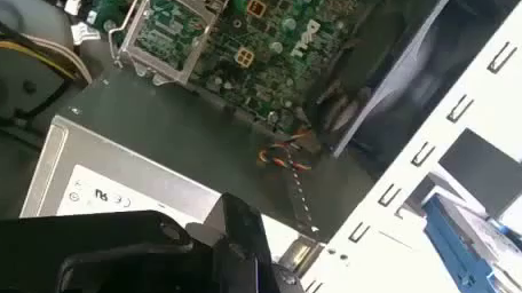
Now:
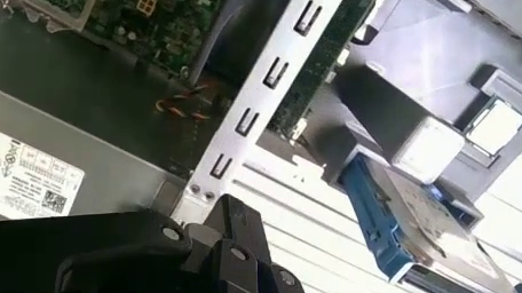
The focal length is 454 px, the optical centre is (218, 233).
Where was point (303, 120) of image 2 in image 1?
hidden
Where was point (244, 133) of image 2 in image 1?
[385, 204]
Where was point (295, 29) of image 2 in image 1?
[448, 118]
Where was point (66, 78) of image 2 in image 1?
[188, 136]
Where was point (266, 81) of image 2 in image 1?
[413, 161]
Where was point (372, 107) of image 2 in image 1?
[460, 156]
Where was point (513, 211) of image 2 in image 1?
out of view
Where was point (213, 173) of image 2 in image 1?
[351, 238]
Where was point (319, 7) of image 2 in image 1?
[472, 100]
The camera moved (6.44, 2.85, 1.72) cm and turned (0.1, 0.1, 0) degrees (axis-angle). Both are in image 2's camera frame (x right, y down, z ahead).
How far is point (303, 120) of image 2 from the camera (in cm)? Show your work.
In image 1: hidden, so can't triangulate
Depth by eye ≈ 27.6 cm
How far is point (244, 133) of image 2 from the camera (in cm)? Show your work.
In image 1: (385, 204)
Lens distortion: small
Without the rotation = (385, 204) rotated by (-0.1, -0.1, 0) degrees = (384, 205)
Disparity in x = 384 - 244 = 140 px
Pixels from centre = 384 - 218 = 166 px
Depth = (focal length · move right - pixels from centre · move ahead) / disparity = (454 · 6.44 - 166 · 1.72) / 140 = (2923.76 - 285.52) / 140 = 2638.24 / 140 = 18.8 cm
